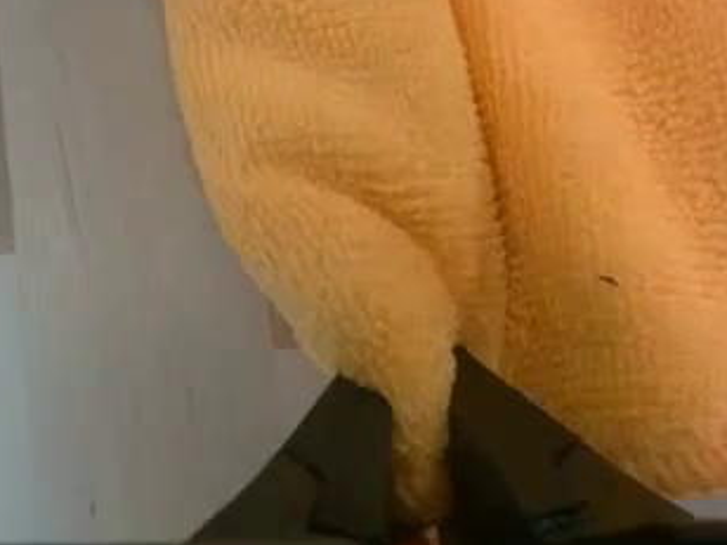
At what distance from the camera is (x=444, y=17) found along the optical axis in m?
0.11

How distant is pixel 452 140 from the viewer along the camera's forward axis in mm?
108

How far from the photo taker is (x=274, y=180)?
0.10 metres

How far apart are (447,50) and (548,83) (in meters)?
0.02

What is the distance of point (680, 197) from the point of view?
11.2cm

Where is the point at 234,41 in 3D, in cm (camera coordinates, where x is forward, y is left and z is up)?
(10.5, 1.8, 3.2)

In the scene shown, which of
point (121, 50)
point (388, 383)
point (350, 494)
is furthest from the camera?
point (121, 50)

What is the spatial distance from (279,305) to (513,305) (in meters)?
0.04

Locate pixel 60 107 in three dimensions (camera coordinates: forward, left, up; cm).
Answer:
(11.0, 4.5, 2.5)

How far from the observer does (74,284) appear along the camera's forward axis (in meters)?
0.11

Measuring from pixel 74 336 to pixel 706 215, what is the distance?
92 mm

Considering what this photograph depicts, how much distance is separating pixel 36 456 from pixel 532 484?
0.07 metres

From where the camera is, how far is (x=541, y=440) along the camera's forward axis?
0.08 meters

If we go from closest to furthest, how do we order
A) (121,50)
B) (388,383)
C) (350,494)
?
(350,494) < (388,383) < (121,50)

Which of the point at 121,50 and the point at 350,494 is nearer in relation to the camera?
the point at 350,494

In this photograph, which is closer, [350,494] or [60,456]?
[350,494]

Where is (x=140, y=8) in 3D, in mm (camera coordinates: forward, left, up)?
(112, 34, 40)

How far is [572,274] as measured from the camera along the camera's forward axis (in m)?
0.11

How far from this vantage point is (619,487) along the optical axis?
0.07 metres

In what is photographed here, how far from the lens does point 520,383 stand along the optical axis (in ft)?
0.37

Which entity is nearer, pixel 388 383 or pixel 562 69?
pixel 388 383

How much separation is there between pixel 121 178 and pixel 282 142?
0.087ft

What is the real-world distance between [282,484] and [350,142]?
0.05m
